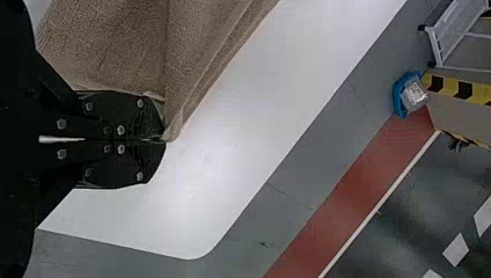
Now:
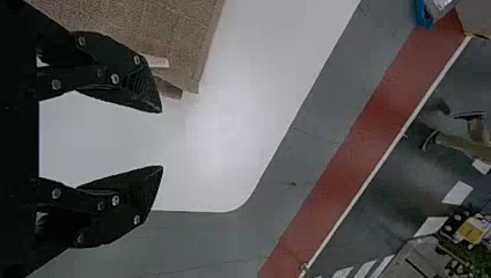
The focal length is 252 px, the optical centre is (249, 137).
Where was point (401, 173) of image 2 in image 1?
[372, 251]
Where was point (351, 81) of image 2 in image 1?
[331, 152]
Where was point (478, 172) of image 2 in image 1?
[448, 262]
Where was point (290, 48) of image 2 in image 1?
[269, 118]
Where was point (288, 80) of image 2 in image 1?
[265, 145]
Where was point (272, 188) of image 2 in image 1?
[241, 246]
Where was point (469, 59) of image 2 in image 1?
[438, 152]
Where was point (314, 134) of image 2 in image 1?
[290, 197]
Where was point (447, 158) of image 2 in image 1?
[418, 243]
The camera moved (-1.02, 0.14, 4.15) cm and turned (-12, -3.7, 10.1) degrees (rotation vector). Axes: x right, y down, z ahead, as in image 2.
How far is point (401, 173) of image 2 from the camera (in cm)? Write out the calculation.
Same point in image 1: (372, 251)
Lens distortion: small
With the camera's turn undone = (372, 251) rotated by (12, 3.7, -10.1) degrees = (398, 172)
Parallax in x = 398 - 401 = -3 px, too small to triangulate
Estimated depth: about 309.0 cm
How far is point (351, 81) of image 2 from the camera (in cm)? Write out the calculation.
Same point in image 1: (331, 152)
Lens distortion: small
With the camera's turn undone = (331, 152) rotated by (12, 3.7, -10.1) degrees = (348, 82)
Parallax in x = 348 - 351 = -3 px, too small to triangulate
Estimated depth: about 170.2 cm
